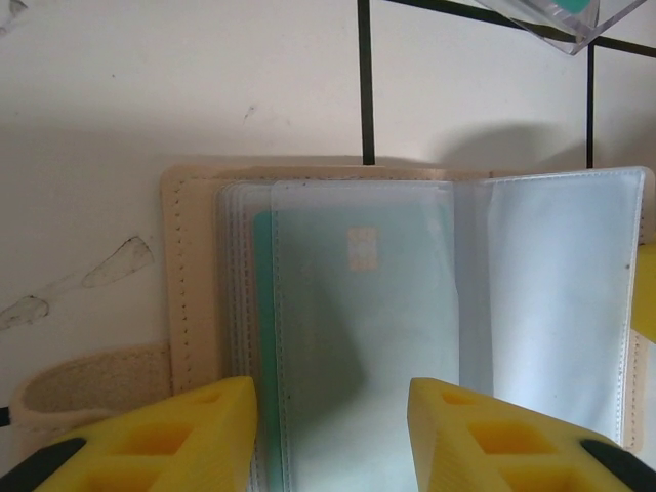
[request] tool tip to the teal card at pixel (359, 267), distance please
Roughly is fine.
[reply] 0.03 m.
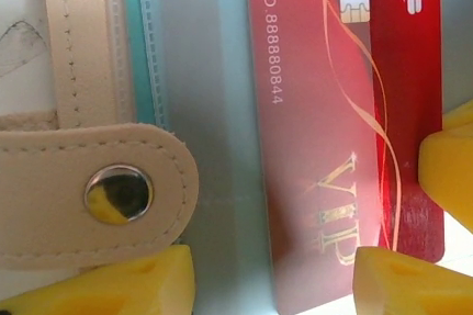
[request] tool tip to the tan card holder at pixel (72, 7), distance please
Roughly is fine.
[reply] 0.07 m.
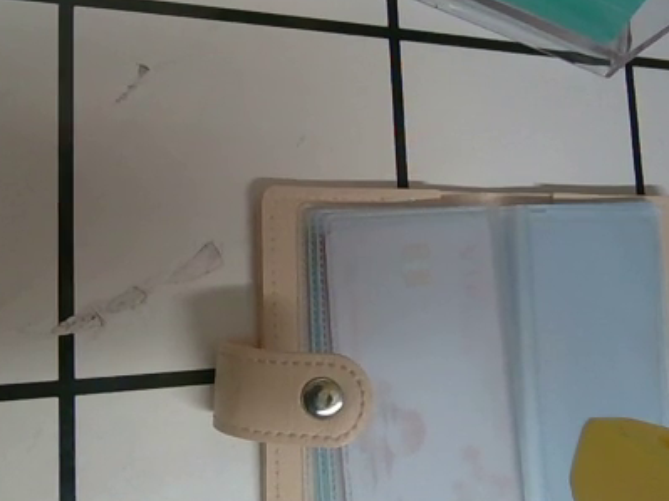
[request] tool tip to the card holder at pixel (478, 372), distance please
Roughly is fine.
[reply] 0.12 m.
